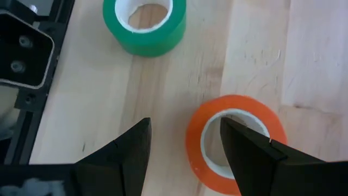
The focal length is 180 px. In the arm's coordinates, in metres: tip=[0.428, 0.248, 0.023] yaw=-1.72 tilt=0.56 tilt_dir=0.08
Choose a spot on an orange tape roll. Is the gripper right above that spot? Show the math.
Orange tape roll: at (197, 139)
Going straight down, the gripper lands at: (191, 128)
Gap right in the picture ≈ 0.004 m
Gap up in the picture ≈ -0.007 m
Picture right, in the arm's axes = (cos(yaw), sin(yaw)) = (cos(-1.72), sin(-1.72)) = (-0.149, -0.989)
Picture up, in the arm's axes = (-sin(yaw), cos(yaw)) = (0.989, -0.149)
Move = gap right × picture right + gap up × picture up = 0.004 × (-0.149, -0.989) + (-0.007) × (0.989, -0.149) = (-0.008, -0.003) m
Goal = tip + move = (0.428, 0.248) + (-0.008, -0.003) = (0.420, 0.245) m
Length of the move = √((-0.008)² + (-0.003)²) = 0.009 m
Lined up (within 0.02 m)? 0.009 < 0.02, so yes
